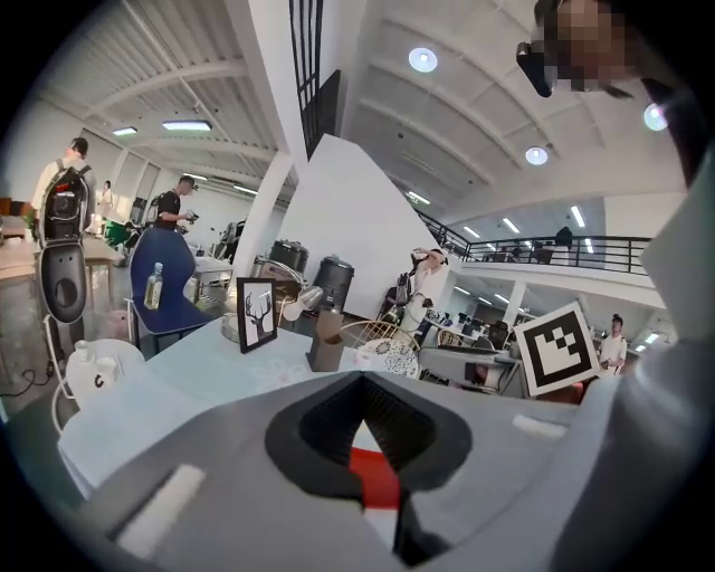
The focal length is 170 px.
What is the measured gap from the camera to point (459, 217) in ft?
16.06

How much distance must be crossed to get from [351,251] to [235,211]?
3.83 metres

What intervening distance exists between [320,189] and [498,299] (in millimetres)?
6089

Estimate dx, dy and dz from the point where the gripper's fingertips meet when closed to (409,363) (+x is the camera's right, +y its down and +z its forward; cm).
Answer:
(24.8, 32.8, 68.1)

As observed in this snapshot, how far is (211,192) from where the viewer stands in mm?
3699

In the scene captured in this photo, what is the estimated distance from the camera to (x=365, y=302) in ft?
10.99

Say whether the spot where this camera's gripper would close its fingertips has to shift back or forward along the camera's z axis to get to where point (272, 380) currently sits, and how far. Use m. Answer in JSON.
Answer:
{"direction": "forward", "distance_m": 0.230}

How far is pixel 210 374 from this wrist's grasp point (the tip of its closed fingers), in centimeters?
37.5

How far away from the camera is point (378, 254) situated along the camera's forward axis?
129.73 inches

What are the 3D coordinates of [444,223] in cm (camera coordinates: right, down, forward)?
(305.7, -229.1, 546.1)

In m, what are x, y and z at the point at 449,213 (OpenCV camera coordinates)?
(3.248, -2.644, 5.326)

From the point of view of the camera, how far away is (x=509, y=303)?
3434 millimetres

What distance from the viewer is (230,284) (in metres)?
2.14

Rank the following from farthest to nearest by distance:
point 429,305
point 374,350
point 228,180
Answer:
1. point 228,180
2. point 429,305
3. point 374,350

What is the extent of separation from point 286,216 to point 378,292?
2.32 m

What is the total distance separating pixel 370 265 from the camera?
10.782ft

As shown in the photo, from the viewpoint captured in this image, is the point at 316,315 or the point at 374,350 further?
the point at 316,315

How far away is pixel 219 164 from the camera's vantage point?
3.07 metres

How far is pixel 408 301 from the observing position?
6.260 ft

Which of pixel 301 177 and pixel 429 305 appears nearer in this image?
pixel 429 305

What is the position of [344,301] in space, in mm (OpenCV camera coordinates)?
(-226, 216, 2759)

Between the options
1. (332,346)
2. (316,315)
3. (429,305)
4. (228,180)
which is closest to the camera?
(332,346)

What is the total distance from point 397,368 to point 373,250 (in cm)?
271.8

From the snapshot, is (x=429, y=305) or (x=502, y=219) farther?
(x=502, y=219)

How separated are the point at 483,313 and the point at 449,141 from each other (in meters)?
5.52

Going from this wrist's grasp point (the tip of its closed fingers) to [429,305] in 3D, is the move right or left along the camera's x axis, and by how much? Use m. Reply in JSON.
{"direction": "right", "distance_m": 0.775}

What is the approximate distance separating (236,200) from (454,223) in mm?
6894
